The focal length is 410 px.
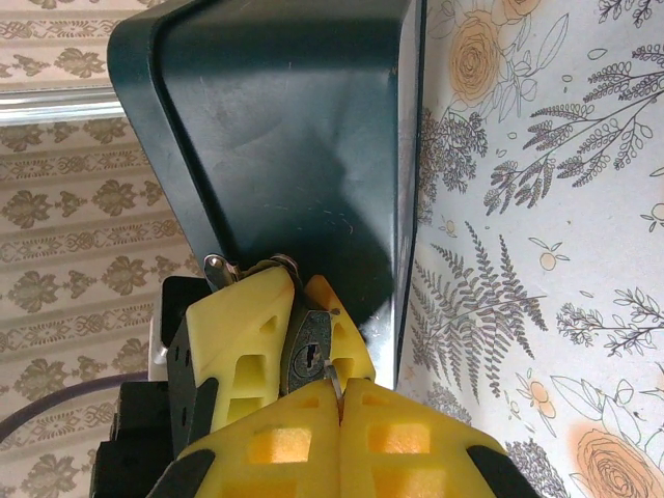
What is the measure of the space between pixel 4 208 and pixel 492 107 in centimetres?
78.1

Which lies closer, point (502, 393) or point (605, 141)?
point (605, 141)

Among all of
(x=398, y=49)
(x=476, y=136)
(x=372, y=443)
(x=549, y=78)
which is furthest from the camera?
(x=476, y=136)

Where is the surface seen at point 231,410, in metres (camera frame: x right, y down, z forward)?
(-0.030, 0.048, 0.119)

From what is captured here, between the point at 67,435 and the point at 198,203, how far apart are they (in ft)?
2.187

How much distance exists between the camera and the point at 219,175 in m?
0.124

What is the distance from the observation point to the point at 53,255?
0.663 m

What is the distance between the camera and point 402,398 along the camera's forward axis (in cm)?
8.0

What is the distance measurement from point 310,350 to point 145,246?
0.663m

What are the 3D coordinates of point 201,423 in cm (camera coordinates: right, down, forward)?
(-3.7, 4.9, 11.2)

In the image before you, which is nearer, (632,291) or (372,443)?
(372,443)

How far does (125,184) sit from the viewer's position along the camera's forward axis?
71.9cm

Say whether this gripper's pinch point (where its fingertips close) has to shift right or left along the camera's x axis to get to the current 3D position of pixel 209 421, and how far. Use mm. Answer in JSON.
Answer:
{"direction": "left", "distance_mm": 37}

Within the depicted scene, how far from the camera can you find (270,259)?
14.2 centimetres

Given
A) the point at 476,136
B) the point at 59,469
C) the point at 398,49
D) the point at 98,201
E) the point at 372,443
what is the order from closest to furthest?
1. the point at 372,443
2. the point at 398,49
3. the point at 476,136
4. the point at 59,469
5. the point at 98,201

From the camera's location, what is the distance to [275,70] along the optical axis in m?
0.100

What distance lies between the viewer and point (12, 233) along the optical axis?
0.657 metres

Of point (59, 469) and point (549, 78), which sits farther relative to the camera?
point (59, 469)

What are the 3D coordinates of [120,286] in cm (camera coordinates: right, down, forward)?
(-36.0, 6.4, 67.6)

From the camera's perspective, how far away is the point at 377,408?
7.6 centimetres

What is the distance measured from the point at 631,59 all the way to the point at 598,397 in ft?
0.413

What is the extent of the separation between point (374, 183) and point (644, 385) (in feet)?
0.403

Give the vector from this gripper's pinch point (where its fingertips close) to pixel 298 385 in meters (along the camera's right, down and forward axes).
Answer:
(-0.012, 0.006, 0.029)

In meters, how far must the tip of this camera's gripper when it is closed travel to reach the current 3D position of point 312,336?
0.031

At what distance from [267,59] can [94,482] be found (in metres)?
0.141

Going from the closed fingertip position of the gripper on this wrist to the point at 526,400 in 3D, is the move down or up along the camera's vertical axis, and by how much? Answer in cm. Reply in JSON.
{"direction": "down", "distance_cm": 4.2}

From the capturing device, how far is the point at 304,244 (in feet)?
0.449
